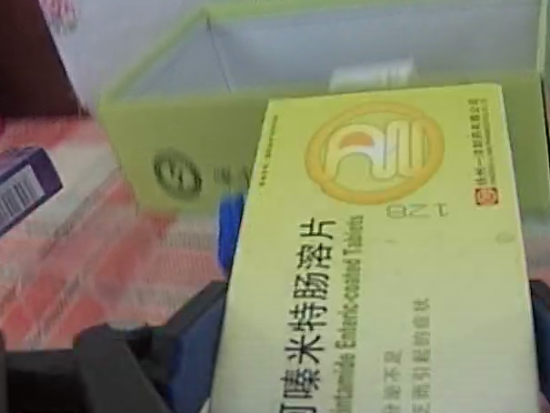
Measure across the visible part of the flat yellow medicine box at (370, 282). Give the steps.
Actual size ~ 6.0 cm
Edge pixels: (229, 283), (529, 282)
Size in pixels = sqrt((529 - 229)**2 + (283 - 282)**2) = 300 px
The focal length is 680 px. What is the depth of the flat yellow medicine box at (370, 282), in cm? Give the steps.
Distance = focal length * actual size / size in pixels = 680 * 6.0 / 300 = 13.6 cm
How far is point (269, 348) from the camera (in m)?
0.12
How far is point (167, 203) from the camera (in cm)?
44.5
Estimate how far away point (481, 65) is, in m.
0.50
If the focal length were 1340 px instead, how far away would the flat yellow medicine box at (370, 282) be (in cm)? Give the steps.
Distance = focal length * actual size / size in pixels = 1340 * 6.0 / 300 = 26.8 cm
